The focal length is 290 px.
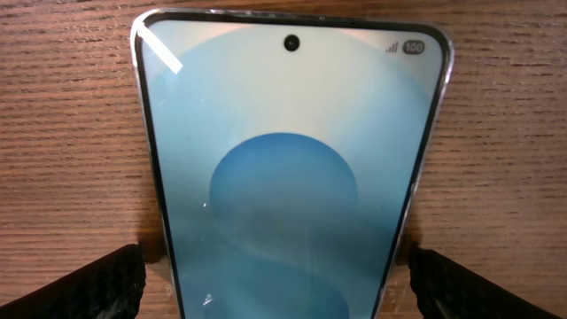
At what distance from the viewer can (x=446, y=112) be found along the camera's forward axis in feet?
0.257

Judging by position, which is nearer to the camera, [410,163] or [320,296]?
[410,163]

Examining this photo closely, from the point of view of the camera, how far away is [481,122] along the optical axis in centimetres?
8.0

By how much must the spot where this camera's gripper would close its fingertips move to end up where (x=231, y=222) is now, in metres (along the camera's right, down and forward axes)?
(-0.015, -0.014, -0.006)

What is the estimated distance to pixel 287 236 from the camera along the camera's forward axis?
9.1 cm

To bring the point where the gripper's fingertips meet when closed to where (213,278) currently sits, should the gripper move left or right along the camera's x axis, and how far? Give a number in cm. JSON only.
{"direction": "left", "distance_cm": 2.3}

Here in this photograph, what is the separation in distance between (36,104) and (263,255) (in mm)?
78

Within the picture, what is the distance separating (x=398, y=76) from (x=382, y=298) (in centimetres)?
8.1

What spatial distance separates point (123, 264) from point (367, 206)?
75mm

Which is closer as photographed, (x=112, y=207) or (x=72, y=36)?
(x=72, y=36)

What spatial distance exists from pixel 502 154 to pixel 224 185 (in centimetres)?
8.2

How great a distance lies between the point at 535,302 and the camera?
0.111m

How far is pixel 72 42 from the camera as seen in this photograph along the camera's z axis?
7.1 cm

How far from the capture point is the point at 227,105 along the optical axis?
7.4cm

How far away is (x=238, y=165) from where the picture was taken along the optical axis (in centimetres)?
8.1

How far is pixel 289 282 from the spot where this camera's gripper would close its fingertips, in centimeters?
1.0

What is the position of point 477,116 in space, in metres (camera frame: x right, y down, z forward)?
(0.054, -0.012, 0.079)

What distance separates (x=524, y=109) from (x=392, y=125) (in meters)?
0.037

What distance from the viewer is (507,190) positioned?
0.089 meters

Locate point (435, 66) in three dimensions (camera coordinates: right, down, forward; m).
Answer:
(0.038, -0.024, 0.072)

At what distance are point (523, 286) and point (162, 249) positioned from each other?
13.4 centimetres

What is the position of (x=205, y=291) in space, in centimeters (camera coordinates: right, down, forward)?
(-2.8, 4.7, 10.1)

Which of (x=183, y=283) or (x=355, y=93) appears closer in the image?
(x=355, y=93)

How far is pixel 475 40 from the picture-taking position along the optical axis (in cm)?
7.1
